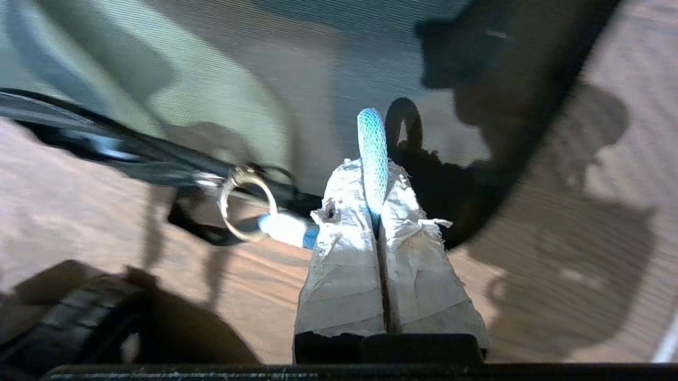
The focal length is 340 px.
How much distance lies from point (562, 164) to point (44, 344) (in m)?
0.55

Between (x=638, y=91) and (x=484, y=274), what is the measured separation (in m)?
0.20

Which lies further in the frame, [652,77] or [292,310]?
[292,310]

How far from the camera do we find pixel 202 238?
0.41 metres

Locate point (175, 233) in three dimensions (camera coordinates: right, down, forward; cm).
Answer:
(-20.7, 5.2, 42.5)

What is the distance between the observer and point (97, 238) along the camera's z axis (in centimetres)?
46.6

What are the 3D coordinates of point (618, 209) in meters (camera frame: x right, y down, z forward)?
(0.244, 0.016, 0.289)

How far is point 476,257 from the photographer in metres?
0.34

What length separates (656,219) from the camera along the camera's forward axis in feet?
0.94

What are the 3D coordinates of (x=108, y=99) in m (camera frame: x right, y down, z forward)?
(-0.112, -0.045, 0.162)

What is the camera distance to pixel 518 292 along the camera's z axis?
0.34 meters

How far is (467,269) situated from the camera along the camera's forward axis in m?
0.35

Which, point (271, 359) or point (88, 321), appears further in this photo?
point (271, 359)

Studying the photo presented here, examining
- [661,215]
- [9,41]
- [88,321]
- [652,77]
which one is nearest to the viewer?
[9,41]

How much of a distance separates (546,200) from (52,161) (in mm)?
568

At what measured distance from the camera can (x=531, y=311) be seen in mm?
350

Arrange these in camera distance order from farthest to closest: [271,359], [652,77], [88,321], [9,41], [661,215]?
[271,359], [88,321], [661,215], [652,77], [9,41]

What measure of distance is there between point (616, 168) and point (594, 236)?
0.07 m

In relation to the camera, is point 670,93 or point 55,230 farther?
point 55,230

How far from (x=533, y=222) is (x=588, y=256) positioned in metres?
0.06

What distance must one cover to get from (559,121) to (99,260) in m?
0.59

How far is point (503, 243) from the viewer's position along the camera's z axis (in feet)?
1.07

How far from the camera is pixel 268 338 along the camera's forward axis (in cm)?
46.6
